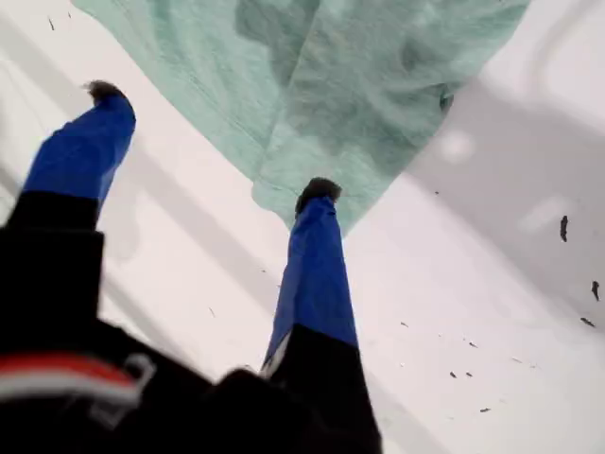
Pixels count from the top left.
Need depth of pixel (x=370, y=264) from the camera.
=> The depth is 24.7 cm.
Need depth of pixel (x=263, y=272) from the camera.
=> The depth is 29.2 cm.
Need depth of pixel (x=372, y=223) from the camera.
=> The depth is 23.2 cm.
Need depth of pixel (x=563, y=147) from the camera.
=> The depth is 17.4 cm.
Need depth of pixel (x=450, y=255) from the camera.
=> The depth is 22.1 cm.
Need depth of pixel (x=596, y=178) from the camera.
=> The depth is 17.3 cm.
